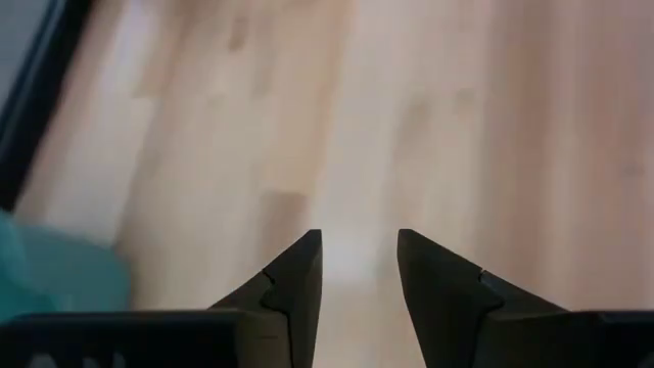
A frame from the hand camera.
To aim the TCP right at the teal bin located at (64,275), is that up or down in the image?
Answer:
Move the hand down.
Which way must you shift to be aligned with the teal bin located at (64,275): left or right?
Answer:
Pretty sure it's left.
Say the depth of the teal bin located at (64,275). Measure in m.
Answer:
About 0.153 metres from the camera.
